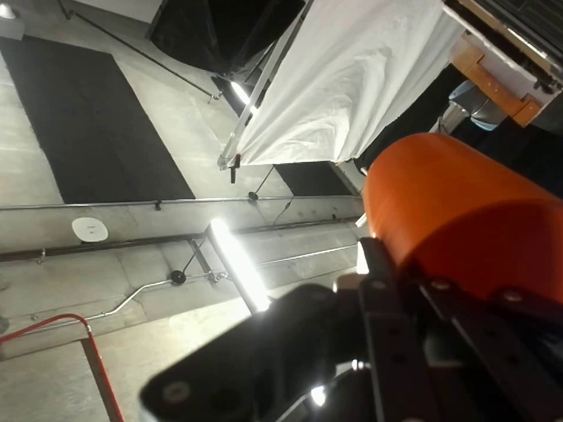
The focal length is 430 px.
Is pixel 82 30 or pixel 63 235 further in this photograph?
pixel 82 30

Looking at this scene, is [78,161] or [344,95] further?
[78,161]

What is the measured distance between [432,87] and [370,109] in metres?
0.394

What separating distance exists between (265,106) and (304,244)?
96.56 inches

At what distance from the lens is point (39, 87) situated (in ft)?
12.301

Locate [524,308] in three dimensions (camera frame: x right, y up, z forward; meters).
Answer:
(0.064, -0.026, 0.111)

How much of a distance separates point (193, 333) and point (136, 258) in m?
0.697

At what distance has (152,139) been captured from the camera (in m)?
4.094

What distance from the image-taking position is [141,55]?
492.4 centimetres

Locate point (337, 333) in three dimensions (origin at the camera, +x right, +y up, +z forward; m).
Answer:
(0.016, -0.035, 0.122)

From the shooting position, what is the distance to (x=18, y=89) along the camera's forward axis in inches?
141.64

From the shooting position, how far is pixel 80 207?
321.1 centimetres

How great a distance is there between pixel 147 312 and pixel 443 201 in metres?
3.041

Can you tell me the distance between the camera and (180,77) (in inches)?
198.64

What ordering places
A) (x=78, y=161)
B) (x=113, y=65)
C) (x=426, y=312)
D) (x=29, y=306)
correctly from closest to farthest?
(x=426, y=312), (x=29, y=306), (x=78, y=161), (x=113, y=65)

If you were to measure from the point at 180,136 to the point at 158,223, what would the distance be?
119.7 cm

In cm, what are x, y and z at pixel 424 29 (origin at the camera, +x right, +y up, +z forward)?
(70.3, 89.6, 209.1)

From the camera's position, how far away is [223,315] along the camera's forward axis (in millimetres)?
3229

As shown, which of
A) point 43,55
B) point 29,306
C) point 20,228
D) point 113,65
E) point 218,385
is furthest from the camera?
point 113,65

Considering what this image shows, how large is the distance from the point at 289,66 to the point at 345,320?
6.621 feet

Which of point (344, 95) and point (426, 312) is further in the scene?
point (344, 95)

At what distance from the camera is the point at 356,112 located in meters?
2.458

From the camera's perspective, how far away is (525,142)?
89.25 inches
